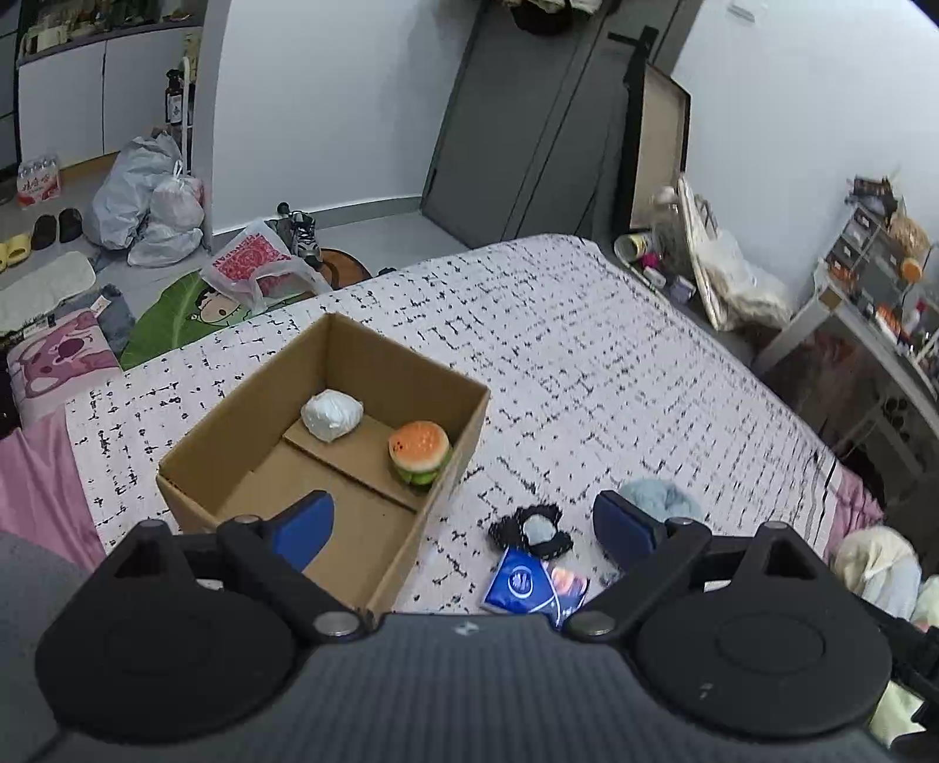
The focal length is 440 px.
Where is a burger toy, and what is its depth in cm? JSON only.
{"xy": [420, 450], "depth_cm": 33.9}
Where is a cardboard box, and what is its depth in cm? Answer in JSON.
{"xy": [264, 431], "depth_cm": 32.1}
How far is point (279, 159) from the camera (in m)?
1.15
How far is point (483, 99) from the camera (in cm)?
133.4
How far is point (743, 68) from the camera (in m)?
0.73
